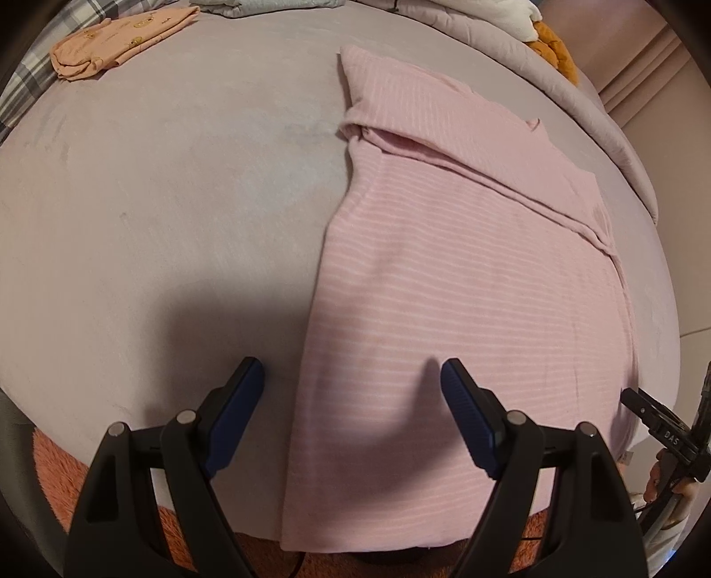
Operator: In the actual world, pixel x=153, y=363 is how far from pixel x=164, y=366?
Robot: 0.6 cm
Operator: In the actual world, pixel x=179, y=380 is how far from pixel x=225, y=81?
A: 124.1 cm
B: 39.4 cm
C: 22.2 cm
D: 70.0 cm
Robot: C: 22.2 cm
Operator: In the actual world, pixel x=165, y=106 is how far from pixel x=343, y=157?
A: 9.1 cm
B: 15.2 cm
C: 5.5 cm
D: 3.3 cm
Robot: B: 15.2 cm
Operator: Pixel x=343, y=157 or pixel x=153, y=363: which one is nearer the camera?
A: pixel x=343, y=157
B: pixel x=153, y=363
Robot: B: pixel x=153, y=363
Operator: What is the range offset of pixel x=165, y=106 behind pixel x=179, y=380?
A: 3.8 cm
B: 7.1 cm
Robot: A: 3.8 cm
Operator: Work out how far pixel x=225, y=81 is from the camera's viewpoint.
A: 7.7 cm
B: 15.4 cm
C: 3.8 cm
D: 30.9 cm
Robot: B: 15.4 cm
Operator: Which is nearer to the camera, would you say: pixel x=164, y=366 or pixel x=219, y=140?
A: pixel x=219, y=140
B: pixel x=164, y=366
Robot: B: pixel x=164, y=366
